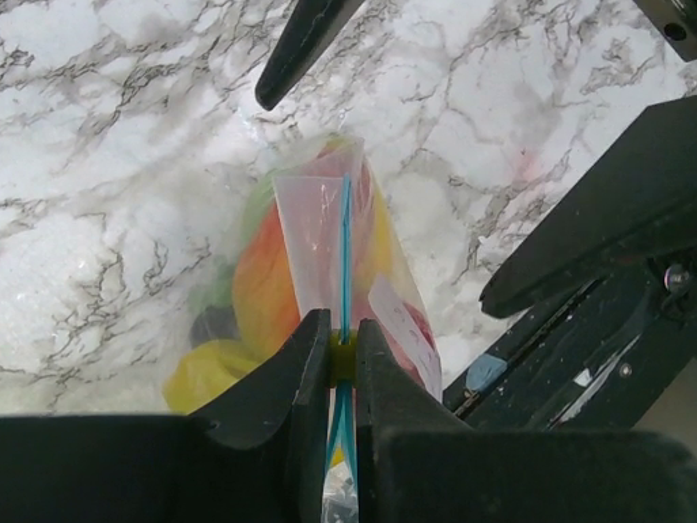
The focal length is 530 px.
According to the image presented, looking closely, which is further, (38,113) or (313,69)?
(313,69)

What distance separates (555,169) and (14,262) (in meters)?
0.403

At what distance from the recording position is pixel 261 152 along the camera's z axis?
1.217 feet

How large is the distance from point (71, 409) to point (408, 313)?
223 mm

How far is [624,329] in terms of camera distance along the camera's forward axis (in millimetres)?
464

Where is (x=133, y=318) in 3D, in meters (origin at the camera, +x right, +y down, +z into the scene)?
(-0.139, 0.037, 0.347)

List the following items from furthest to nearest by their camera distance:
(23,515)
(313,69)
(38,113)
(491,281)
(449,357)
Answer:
1. (449,357)
2. (313,69)
3. (38,113)
4. (491,281)
5. (23,515)

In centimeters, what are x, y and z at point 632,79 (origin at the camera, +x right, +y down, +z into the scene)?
(25.6, -16.4, 46.9)

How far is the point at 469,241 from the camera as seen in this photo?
0.419 metres

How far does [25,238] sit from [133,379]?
0.110 m

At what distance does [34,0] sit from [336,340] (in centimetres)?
33.4

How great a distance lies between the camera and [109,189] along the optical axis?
13.48 inches

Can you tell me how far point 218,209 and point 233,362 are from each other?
0.130 metres

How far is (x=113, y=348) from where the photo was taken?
1.125ft

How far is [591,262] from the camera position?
11.8 cm

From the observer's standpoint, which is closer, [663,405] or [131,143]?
[131,143]

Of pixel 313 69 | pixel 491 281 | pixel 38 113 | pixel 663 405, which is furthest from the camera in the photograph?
pixel 663 405

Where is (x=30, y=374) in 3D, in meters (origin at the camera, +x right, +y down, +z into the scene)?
(-0.195, 0.069, 0.329)

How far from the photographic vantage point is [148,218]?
1.146ft

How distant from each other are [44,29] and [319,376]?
1.113 ft

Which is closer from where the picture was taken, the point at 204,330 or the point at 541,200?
the point at 204,330

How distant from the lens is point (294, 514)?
5.4 cm

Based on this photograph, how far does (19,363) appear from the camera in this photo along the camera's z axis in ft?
1.074
